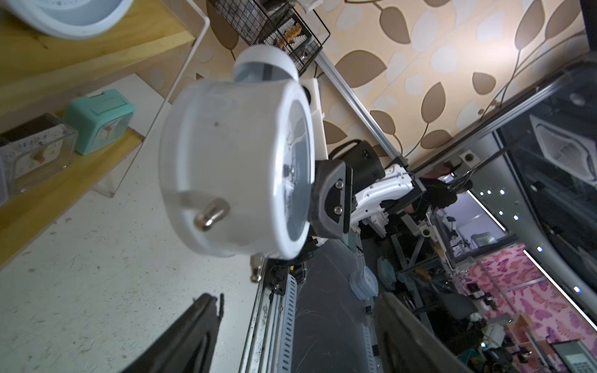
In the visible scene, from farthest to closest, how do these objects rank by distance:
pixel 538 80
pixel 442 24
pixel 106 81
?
pixel 538 80 → pixel 442 24 → pixel 106 81

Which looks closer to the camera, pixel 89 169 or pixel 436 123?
pixel 89 169

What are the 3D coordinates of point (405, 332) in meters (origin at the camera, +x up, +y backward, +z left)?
(-0.047, -0.071, -0.037)

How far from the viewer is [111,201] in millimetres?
388

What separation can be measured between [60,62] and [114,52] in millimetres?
38

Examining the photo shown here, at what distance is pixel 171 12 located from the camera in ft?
0.717

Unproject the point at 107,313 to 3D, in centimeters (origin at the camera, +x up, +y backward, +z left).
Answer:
(-17.7, -30.9, 28.2)

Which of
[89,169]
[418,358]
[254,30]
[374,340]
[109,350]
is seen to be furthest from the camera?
[374,340]

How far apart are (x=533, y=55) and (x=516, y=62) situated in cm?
3.7

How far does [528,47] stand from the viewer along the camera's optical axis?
554 mm

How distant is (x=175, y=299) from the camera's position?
37.9 centimetres

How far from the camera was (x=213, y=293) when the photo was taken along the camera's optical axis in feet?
1.427

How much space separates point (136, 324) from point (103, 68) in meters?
0.360

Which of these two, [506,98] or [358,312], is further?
[358,312]

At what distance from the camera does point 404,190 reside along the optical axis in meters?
0.434

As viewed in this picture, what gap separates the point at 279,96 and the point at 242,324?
493 mm

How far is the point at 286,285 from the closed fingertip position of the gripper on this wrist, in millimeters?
536

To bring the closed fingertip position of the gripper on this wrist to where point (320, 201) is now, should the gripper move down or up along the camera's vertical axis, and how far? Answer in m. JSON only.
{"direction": "up", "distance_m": 0.040}

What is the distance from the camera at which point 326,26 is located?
22.09 inches

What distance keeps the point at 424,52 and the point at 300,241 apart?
69.4 centimetres

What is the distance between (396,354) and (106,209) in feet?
1.592

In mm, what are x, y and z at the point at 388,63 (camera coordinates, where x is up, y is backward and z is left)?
(331, -598, -263)

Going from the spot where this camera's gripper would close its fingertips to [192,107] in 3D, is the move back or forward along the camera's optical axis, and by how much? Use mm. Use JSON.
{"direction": "back", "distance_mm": 22}

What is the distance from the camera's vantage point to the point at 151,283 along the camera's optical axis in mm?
367

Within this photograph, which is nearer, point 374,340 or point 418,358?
point 418,358

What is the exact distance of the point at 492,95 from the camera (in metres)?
0.618

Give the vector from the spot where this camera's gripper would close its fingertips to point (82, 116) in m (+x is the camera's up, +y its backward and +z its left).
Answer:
(0.119, -0.124, 0.227)
